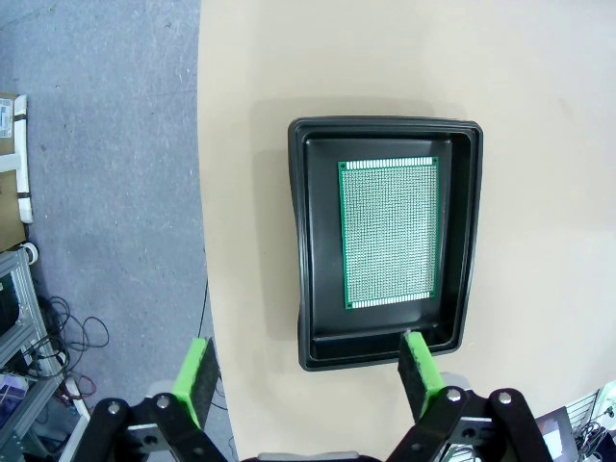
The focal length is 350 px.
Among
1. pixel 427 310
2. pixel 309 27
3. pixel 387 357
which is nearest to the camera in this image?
pixel 309 27

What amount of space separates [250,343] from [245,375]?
3.7 cm

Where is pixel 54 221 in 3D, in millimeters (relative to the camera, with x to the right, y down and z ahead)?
(-951, -53, 1057)

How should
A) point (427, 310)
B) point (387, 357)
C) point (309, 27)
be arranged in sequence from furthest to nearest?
1. point (427, 310)
2. point (387, 357)
3. point (309, 27)

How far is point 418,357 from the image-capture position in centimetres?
11.9

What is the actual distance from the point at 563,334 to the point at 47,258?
153.6cm

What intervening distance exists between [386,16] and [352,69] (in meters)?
0.053

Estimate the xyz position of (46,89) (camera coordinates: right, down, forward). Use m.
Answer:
(-0.946, -0.528, 0.919)

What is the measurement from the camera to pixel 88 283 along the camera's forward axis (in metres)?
1.137

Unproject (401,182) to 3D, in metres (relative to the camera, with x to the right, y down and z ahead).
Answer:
(0.071, -0.041, 0.256)

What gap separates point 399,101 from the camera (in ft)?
0.795

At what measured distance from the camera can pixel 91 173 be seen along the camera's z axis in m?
1.028

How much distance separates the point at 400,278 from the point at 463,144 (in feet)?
0.389

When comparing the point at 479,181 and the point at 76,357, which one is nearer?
the point at 479,181

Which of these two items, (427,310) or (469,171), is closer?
(469,171)

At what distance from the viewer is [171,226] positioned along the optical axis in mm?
1112

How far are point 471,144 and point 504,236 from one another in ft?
0.356

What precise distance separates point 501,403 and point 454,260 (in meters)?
0.189

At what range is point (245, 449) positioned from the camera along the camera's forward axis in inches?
12.64

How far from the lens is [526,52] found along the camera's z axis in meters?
0.239

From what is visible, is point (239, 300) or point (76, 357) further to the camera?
point (76, 357)

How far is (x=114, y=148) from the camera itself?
1.016 meters

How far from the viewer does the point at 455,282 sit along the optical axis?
0.869 ft
